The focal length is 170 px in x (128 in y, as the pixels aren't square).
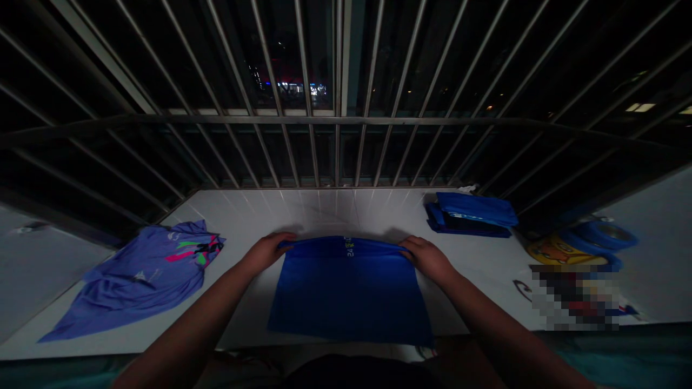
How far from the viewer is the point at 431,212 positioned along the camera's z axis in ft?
2.303

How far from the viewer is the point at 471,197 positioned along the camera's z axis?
0.672 m

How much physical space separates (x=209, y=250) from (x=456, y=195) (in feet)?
3.078

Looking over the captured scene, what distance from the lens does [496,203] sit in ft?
2.098

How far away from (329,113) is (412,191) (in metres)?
0.677

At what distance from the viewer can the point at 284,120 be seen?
1.948 ft

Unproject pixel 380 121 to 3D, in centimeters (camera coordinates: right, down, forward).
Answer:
(14.3, -32.5, 60.7)

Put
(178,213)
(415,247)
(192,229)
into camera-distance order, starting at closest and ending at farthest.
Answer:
(415,247) → (192,229) → (178,213)

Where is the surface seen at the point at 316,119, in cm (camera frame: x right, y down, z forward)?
(-8.8, -33.0, 59.7)

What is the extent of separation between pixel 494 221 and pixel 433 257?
1.239 feet

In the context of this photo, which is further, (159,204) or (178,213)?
(178,213)

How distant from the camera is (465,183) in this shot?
0.923m

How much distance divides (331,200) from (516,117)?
92.2 centimetres

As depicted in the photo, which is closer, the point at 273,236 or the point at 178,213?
the point at 273,236

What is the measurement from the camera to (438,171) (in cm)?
83.9

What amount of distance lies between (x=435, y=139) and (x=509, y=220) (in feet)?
1.563

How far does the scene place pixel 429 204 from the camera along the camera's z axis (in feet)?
2.455

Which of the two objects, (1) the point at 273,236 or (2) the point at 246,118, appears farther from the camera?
(2) the point at 246,118

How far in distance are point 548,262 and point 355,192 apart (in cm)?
76.4

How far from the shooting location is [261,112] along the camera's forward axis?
620mm

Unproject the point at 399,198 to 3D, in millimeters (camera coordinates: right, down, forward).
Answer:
(337, 74, 969)

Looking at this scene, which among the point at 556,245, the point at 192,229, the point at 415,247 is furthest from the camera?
the point at 192,229

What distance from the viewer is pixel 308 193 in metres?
0.933
